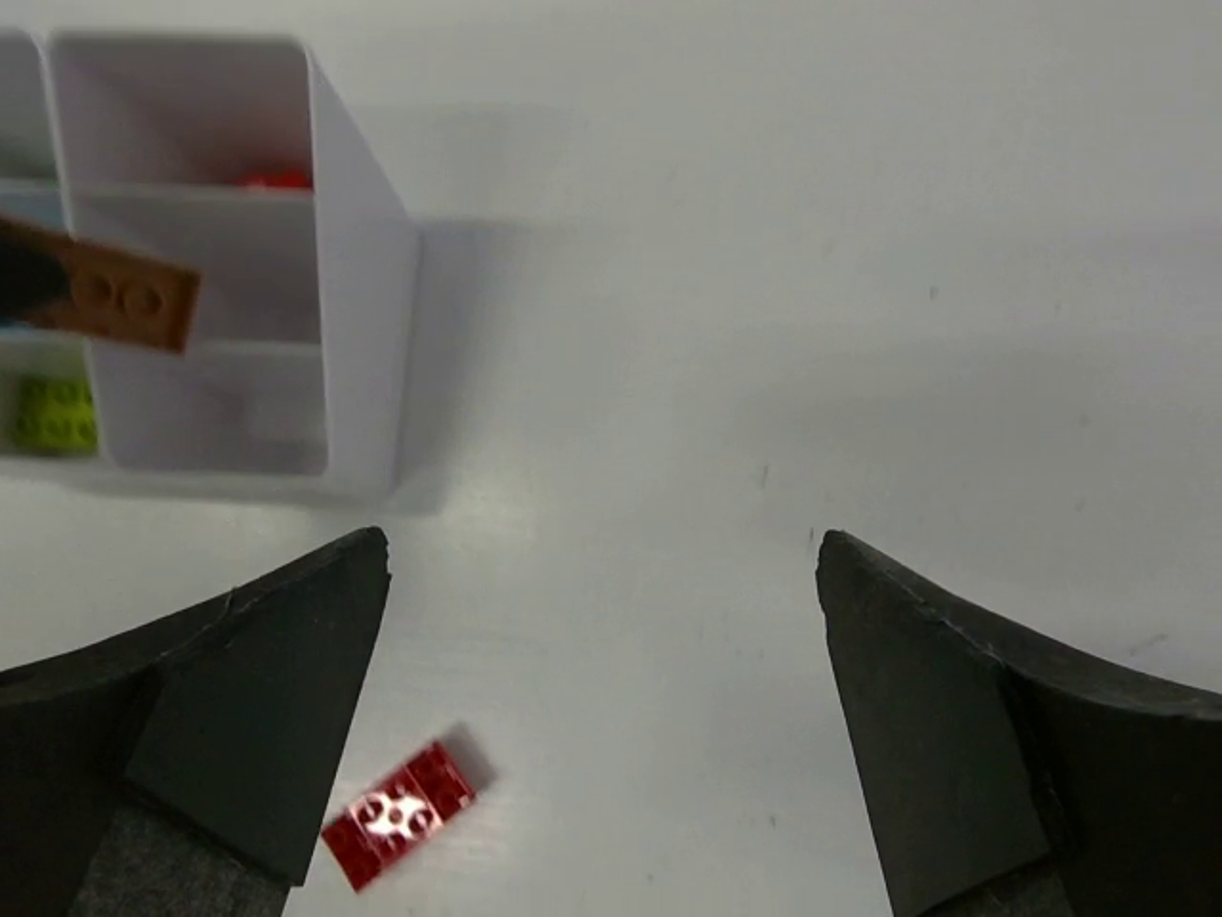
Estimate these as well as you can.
Operator: How wide should I open the fingers to get around the red lego @ [405, 810]?
Robot: 3.0 cm
Operator: What would the red lego @ [405, 810] measure tip to tip?
Robot: 6.4 cm
